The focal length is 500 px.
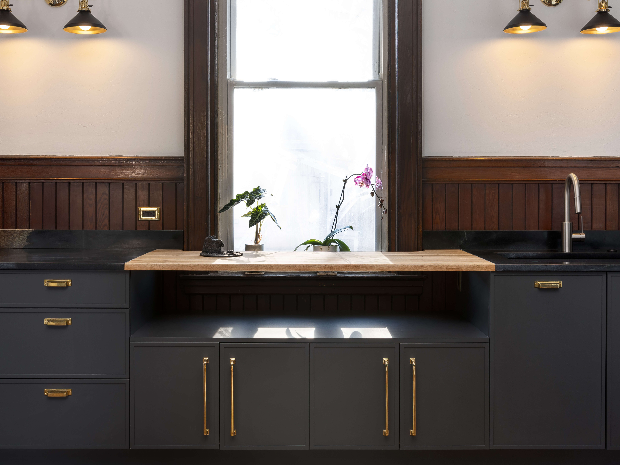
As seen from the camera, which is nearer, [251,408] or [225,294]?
[251,408]

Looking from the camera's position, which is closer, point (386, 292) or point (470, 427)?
point (470, 427)

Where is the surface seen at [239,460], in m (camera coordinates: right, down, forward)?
(-0.32, 1.02, 2.27)

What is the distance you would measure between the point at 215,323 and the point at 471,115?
1.72 meters

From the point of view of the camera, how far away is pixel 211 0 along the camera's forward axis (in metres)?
2.64

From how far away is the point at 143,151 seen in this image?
2.70 metres

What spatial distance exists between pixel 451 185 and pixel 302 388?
135cm

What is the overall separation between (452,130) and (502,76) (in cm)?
39

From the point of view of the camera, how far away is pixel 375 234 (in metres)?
2.81

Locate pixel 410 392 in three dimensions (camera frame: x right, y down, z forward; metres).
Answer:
(0.43, 0.69, 2.18)

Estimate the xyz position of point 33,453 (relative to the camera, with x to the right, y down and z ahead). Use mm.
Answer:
(-1241, 990, 2251)

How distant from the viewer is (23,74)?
268cm

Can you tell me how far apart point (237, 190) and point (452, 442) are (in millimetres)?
1648

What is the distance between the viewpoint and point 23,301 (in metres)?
2.16

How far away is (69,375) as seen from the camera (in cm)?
217

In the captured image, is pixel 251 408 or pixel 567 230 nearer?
pixel 251 408

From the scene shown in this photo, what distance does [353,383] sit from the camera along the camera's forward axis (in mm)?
2175

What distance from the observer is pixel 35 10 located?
8.75ft

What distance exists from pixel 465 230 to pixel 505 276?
23.8 inches

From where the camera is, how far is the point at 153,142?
2.70 meters

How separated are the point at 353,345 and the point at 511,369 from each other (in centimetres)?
69
